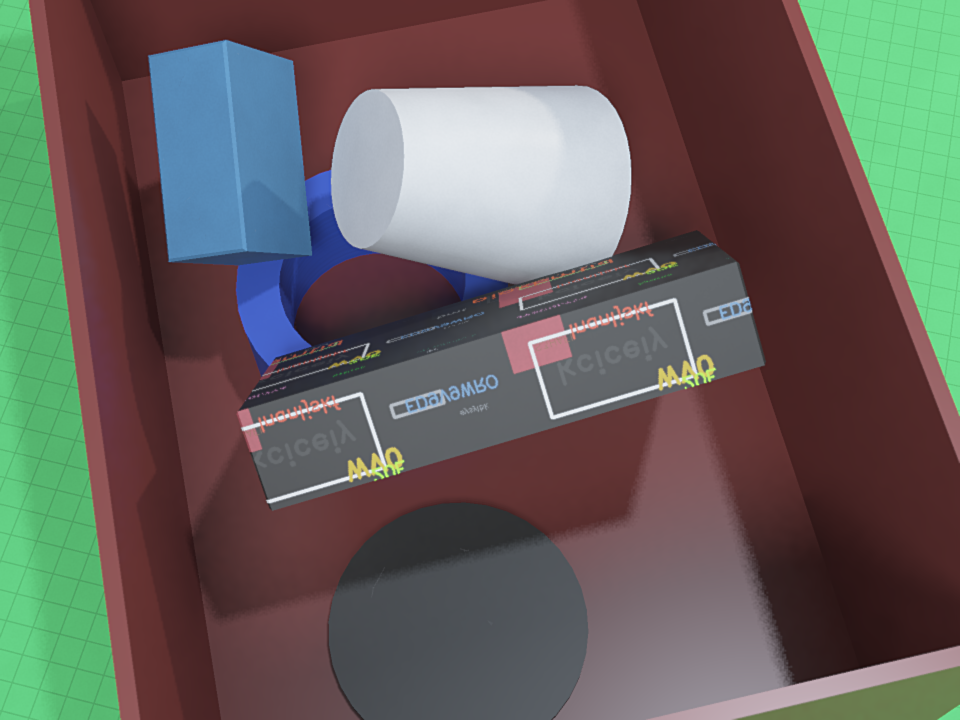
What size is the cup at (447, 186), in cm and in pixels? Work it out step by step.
Actual size ≈ 11.2 cm
Edge pixels: (331, 188), (630, 183)
Apparent size = √((630 − 331)² + (188 − 183)²) = 299 px
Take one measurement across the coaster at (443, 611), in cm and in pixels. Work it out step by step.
Actual size ≈ 10.2 cm
Edge pixels: (330, 611), (586, 611)
Apparent size = 586 − 330 = 256 px
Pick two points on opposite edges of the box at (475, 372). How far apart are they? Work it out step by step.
Actual size ≈ 16.8 cm
Edge pixels: (246, 441), (746, 292)
Apparent size = √((746 − 246)² + (441 − 292)²) = 522 px
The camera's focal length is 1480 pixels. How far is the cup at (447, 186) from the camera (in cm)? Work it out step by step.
Distance from the camera = focal length × actual size ÷ apparent size = 1480 × 11.2 ÷ 299 = 55.4 cm
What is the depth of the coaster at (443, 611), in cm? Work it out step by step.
Distance from the camera = focal length × actual size ÷ apparent size = 1480 × 10.2 ÷ 256 = 59.0 cm
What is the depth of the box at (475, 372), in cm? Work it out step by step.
Distance from the camera = focal length × actual size ÷ apparent size = 1480 × 16.8 ÷ 522 = 47.6 cm
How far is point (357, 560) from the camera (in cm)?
60.1
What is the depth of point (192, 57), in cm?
55.1
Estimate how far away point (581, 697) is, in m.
0.582
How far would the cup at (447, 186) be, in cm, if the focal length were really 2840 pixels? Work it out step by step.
Distance from the camera = focal length × actual size ÷ apparent size = 2840 × 11.2 ÷ 299 = 106.4 cm
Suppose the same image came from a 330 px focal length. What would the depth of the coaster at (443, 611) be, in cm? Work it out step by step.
Distance from the camera = focal length × actual size ÷ apparent size = 330 × 10.2 ÷ 256 = 13.1 cm
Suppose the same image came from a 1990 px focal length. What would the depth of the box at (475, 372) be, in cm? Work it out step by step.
Distance from the camera = focal length × actual size ÷ apparent size = 1990 × 16.8 ÷ 522 = 64.0 cm
